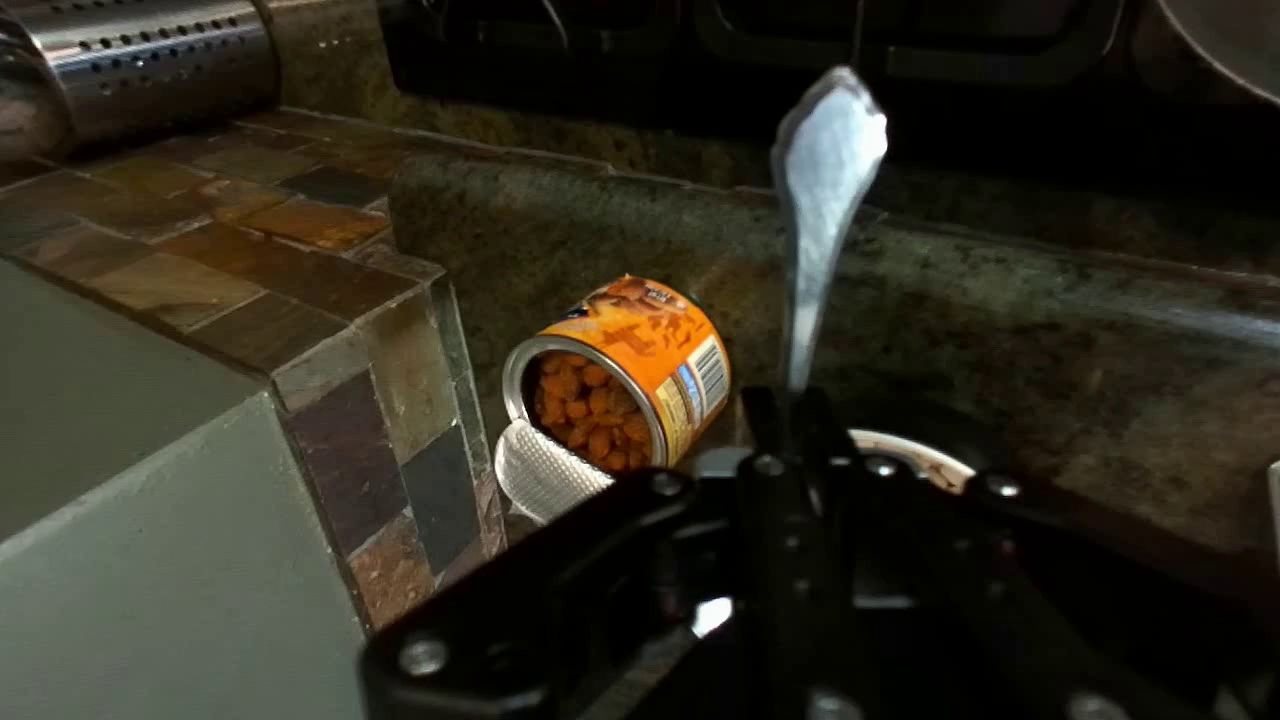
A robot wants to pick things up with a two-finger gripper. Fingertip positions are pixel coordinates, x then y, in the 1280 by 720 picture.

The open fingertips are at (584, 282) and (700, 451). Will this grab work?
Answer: Yes

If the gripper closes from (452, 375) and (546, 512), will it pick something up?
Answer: No

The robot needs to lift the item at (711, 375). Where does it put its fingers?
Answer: [[534, 305], [639, 465]]

